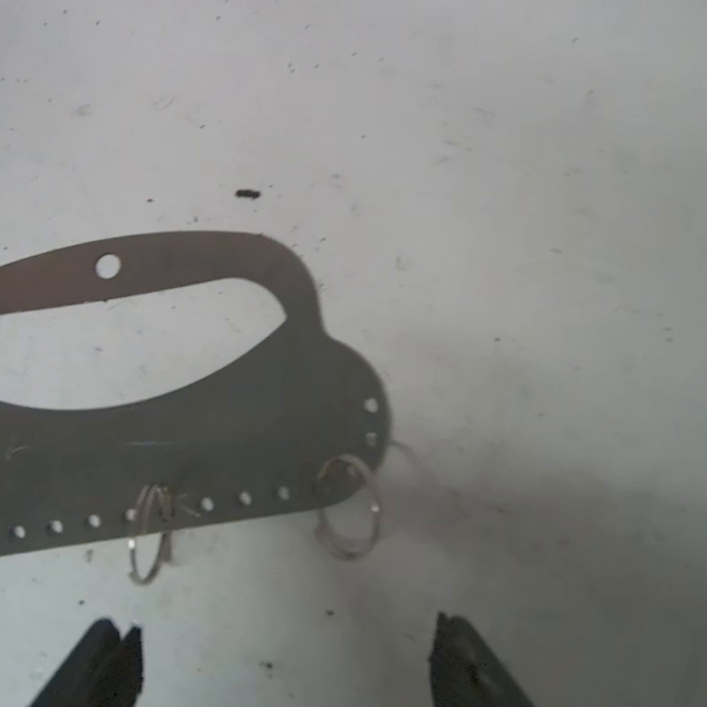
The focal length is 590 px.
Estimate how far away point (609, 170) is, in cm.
18.1
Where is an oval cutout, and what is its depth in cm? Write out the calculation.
Location: (90, 356)
Edge pixels: (104, 302), (120, 403)
Size in pixels = √((120 - 104)² + (403 - 302)²) = 102 px
Physical size ≈ 3.0 cm
Depth = focal length · physical size / size in pixels = 590 · 3.0 / 102 = 17.4 cm
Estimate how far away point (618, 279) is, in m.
0.169
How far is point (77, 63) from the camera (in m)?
0.211
